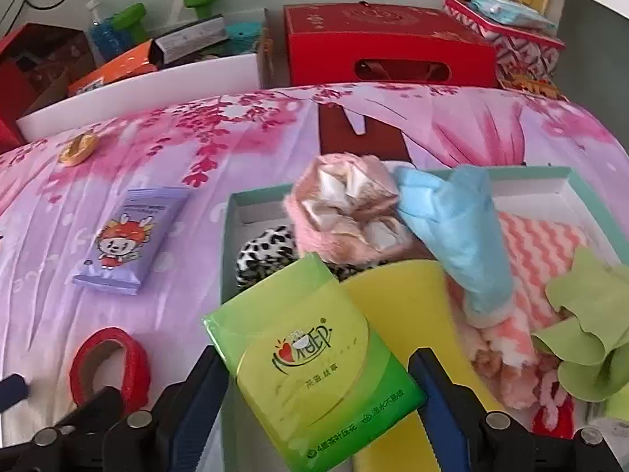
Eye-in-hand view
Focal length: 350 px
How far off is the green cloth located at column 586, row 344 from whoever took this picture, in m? 0.131 m
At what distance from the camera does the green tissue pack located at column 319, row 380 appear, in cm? 9.8 cm
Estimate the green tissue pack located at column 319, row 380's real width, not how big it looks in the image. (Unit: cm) 4.4 cm
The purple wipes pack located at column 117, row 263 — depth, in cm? 21.3 cm
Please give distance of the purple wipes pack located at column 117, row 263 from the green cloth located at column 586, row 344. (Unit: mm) 291 mm
